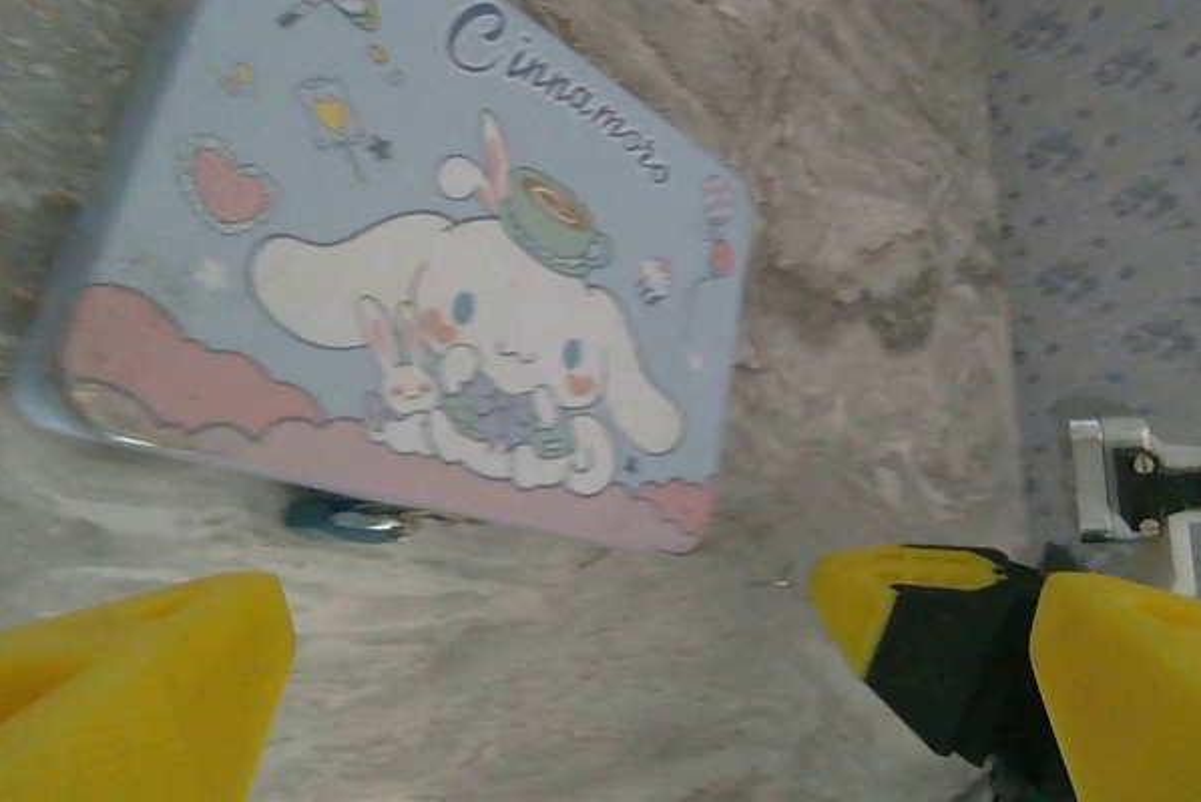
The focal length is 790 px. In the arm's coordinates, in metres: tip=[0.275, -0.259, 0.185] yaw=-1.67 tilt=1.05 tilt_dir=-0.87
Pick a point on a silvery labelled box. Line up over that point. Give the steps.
Silvery labelled box: at (390, 258)
Spot straight below the gripper: (143, 545)
Gap right in the picture ≈ 0.018 m
Gap up in the picture ≈ 0.065 m
Picture right, in the arm's axes = (cos(yaw), sin(yaw)) = (cos(-1.67), sin(-1.67)) = (-0.099, -0.995)
Picture up, in the arm's axes = (-sin(yaw), cos(yaw)) = (0.995, -0.099)
Move = gap right * picture right + gap up * picture up = 0.018 * (-0.099, -0.995) + 0.065 * (0.995, -0.099) = (0.063, -0.024) m
New position = tip + move = (0.275, -0.259) + (0.063, -0.024) = (0.338, -0.283) m
Distance to move = sqrt(0.063^2 + (-0.024)^2) = 0.067 m
Lined up to begin with (within 0.02 m)? 0.067 >= 0.02, so no
